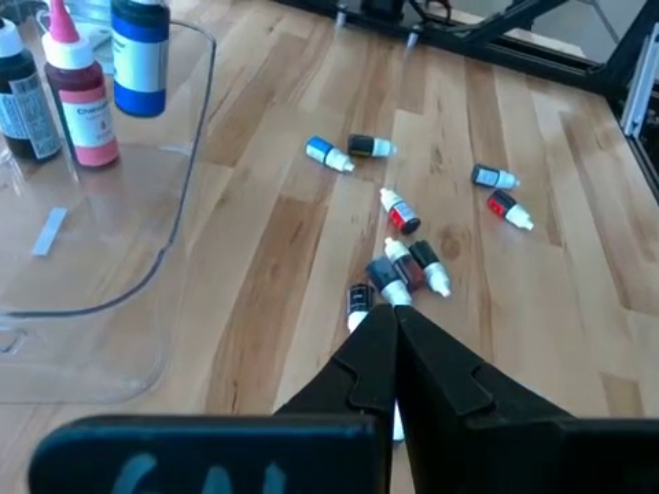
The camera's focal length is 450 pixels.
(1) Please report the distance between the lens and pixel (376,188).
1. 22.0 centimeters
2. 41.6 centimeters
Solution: 2.
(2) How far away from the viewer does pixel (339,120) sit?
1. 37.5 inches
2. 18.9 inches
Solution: 2.
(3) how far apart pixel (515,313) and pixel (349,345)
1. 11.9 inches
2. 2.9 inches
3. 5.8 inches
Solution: 1.
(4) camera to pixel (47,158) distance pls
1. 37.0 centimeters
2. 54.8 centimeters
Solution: 1.
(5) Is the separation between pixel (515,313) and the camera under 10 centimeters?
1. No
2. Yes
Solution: 1.
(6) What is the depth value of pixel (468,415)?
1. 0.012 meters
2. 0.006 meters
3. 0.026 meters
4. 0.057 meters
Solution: 4.
